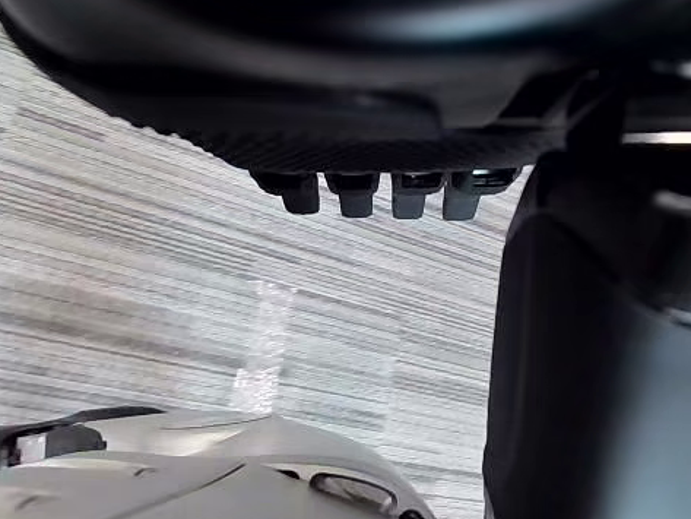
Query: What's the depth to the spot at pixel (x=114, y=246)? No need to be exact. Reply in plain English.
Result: From where the picture was taken, the spot at pixel (x=114, y=246) is about 526 mm away.
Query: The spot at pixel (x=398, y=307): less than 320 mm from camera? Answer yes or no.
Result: No.
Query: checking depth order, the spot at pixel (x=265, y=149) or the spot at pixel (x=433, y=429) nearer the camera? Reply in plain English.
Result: From the camera's viewpoint, the closer of the spot at pixel (x=265, y=149) and the spot at pixel (x=433, y=429) is the spot at pixel (x=265, y=149).
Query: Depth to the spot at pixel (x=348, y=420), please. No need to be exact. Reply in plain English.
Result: The spot at pixel (x=348, y=420) is at a depth of 567 mm.
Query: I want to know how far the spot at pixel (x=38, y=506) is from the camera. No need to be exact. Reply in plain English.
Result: The range from the camera to the spot at pixel (x=38, y=506) is 122 mm.
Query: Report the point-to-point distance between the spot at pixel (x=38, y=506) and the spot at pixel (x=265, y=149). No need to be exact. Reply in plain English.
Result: The spot at pixel (x=265, y=149) lies at a distance from the spot at pixel (x=38, y=506) of about 121 mm.
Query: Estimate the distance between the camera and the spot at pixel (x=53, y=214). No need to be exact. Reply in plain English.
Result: From the lens, the spot at pixel (x=53, y=214) is about 515 mm away.
